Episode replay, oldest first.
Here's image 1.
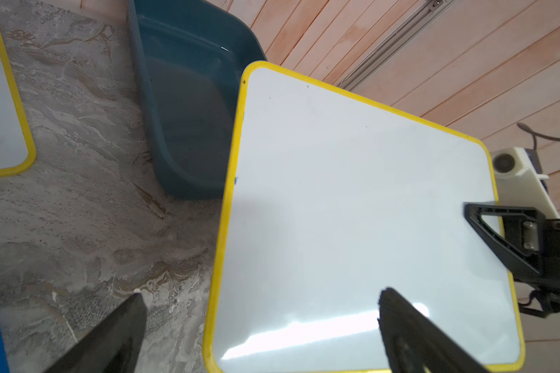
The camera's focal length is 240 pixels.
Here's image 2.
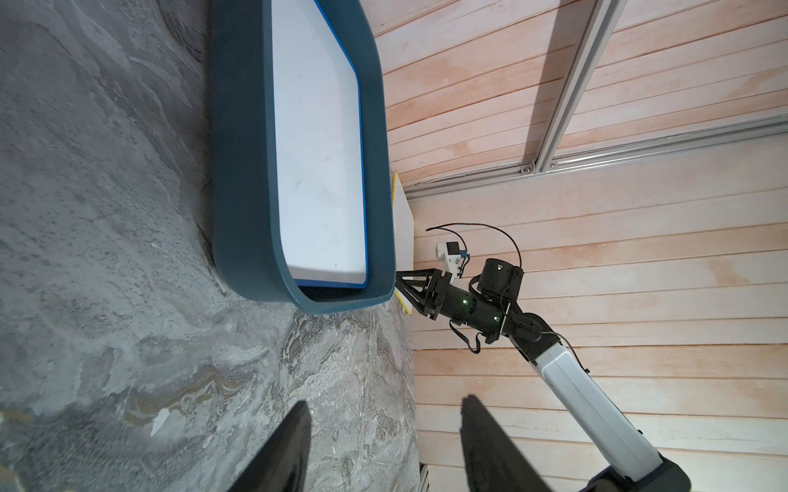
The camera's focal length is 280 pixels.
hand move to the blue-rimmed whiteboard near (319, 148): 0.075 m to the left, then 0.045 m up, then 0.262 m forward
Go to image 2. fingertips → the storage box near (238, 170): 0.156 m
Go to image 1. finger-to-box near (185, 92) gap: 0.364 m
